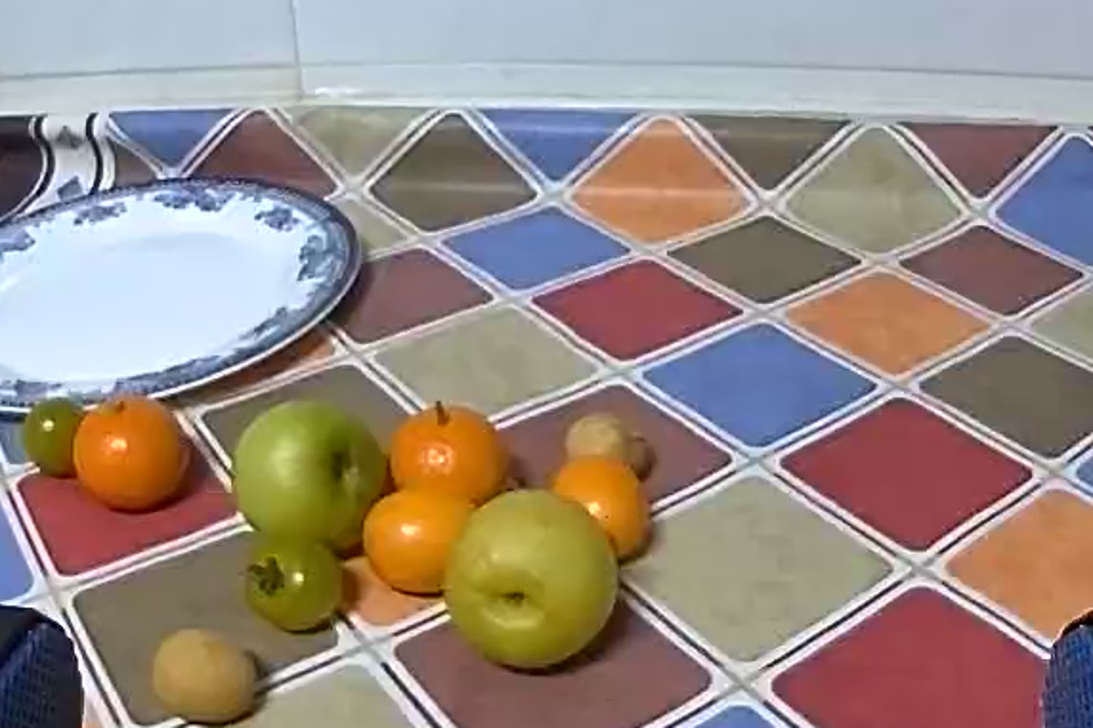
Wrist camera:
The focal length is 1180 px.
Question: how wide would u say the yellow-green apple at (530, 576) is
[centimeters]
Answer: About 4.7 cm across.

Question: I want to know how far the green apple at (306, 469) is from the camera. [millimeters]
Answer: About 352 mm from the camera.

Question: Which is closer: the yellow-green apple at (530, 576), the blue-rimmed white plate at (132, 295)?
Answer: The yellow-green apple is the nearer one.

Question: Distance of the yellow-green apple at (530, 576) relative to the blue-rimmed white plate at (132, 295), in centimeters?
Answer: It comes to 30.3 cm.

